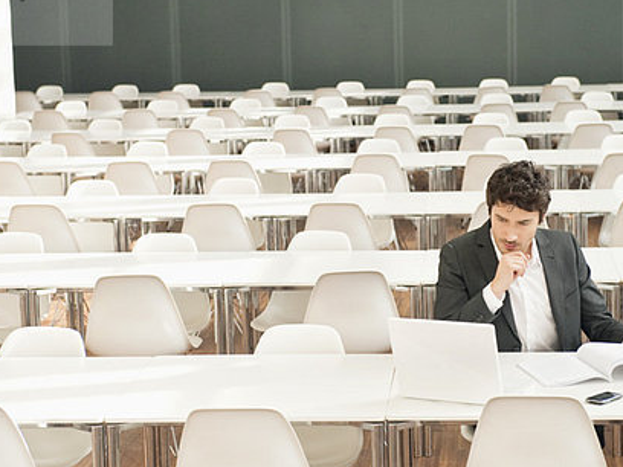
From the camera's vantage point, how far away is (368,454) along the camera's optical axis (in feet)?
18.6

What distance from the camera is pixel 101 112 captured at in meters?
14.3

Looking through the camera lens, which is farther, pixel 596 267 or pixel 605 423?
pixel 596 267

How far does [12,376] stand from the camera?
171 inches

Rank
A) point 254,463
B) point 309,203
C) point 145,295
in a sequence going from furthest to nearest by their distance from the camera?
point 309,203 > point 145,295 > point 254,463

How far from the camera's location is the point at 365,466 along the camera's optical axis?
18.1ft

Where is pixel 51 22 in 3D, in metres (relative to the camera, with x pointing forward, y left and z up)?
(17.56, 3.46, 2.81)

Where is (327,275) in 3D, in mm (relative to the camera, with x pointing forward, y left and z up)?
(5335, -65, -170)

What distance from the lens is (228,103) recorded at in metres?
17.0

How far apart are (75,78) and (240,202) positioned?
10638mm

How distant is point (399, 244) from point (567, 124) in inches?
87.2

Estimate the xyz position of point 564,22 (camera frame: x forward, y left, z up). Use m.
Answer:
(16.86, -3.25, 2.72)

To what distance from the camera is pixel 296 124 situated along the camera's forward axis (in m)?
11.7

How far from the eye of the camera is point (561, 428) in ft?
11.6

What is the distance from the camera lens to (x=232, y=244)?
7.15 m

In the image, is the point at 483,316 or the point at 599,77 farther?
the point at 599,77

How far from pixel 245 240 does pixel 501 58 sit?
10.5 metres

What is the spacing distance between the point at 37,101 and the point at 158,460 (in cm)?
1147

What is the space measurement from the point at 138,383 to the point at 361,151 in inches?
220

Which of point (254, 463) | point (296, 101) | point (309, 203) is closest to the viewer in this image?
point (254, 463)

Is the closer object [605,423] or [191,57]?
[605,423]

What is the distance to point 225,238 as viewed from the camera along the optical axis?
7.17 metres

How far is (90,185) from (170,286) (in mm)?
2713
